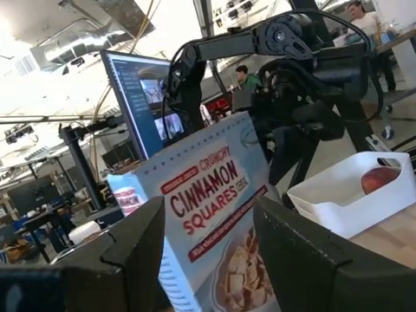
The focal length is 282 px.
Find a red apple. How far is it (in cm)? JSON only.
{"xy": [377, 179], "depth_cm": 49.0}
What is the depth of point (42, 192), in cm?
395.5
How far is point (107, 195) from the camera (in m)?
1.269
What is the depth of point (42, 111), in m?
4.397
